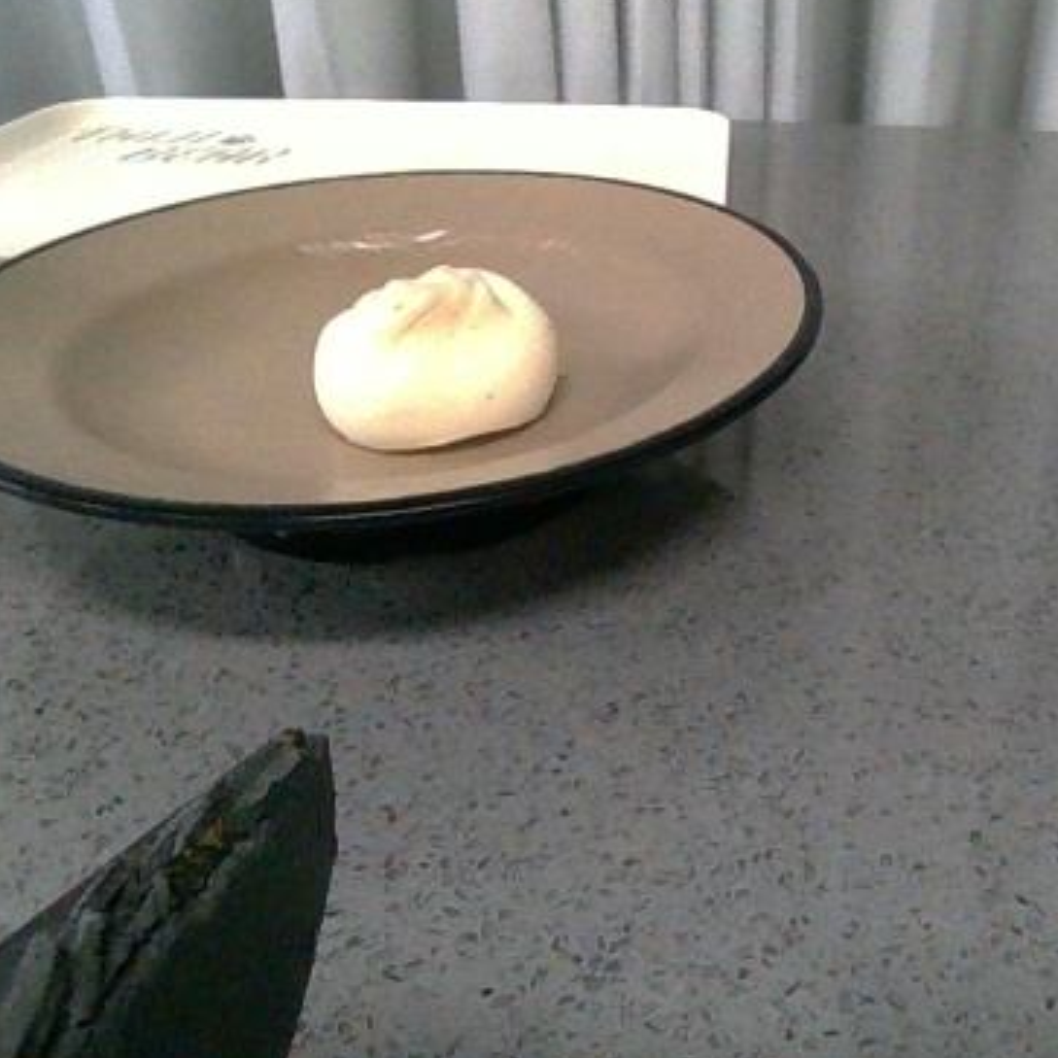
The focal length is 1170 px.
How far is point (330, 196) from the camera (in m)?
0.384
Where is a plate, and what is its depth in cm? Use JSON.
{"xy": [120, 374], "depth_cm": 31.3}
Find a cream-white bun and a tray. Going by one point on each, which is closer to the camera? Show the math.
Cream-white bun: at (438, 359), depth ≈ 27.2 cm
Tray: at (83, 164), depth ≈ 58.2 cm
Compare the depths: 27.2 < 58.2
Closer: cream-white bun
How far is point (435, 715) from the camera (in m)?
0.229
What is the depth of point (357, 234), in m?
0.383
